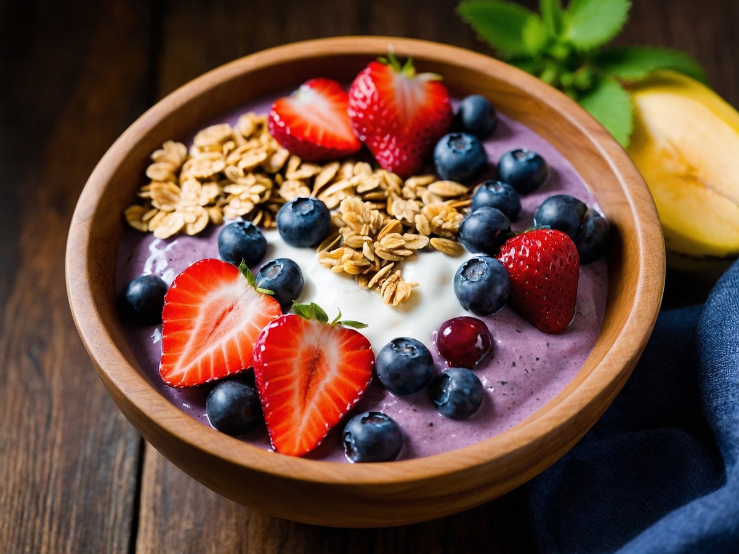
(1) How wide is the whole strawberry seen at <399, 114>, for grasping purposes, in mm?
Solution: Roughly 30 millimetres
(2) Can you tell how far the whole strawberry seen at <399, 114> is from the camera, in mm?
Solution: Roughly 369 millimetres
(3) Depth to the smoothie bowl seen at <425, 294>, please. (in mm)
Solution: Roughly 337 millimetres
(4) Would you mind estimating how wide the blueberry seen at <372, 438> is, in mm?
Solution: Roughly 15 millimetres
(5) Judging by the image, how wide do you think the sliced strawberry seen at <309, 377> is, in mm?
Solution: Roughly 29 millimetres
